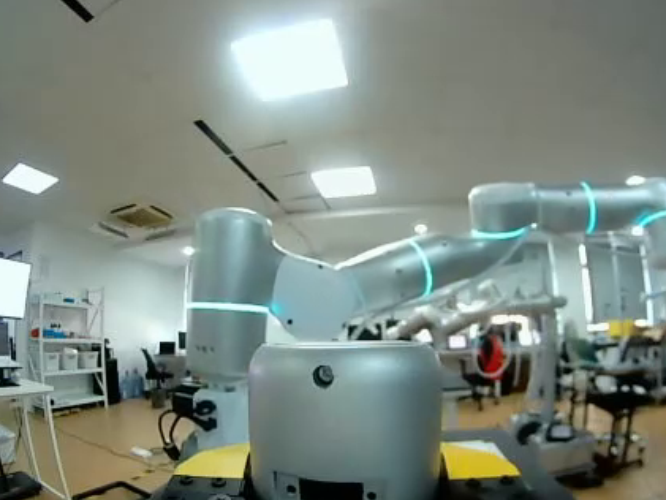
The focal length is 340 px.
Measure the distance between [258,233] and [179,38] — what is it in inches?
72.88

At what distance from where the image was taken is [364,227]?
466.9cm

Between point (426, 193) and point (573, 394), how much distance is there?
2712 millimetres

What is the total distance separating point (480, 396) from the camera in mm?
3951

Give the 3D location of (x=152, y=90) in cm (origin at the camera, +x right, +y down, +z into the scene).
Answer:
(-122.8, -113.6, 187.7)

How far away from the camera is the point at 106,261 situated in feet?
14.874

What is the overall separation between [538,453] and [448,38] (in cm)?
248.3

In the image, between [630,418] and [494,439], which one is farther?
[630,418]

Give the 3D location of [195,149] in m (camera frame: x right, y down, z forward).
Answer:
(-1.199, -0.913, 2.686)

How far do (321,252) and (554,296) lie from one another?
411.7 cm

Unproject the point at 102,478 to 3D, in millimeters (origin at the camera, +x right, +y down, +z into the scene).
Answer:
(-1707, 1515, 1537)

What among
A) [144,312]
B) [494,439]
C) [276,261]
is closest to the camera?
[276,261]

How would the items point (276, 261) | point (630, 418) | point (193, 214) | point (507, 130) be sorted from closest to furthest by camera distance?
point (276, 261), point (630, 418), point (507, 130), point (193, 214)

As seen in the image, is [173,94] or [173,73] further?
[173,94]

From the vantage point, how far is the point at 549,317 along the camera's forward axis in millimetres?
1914

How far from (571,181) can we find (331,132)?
2.751 metres

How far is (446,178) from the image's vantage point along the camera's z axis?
3.438m

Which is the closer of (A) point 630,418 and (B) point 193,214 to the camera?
(A) point 630,418

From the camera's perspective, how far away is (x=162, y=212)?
12.836ft

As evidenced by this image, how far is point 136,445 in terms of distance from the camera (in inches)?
92.62

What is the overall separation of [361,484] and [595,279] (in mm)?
5215

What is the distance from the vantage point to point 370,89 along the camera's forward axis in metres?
2.142

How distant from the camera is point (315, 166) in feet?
10.610
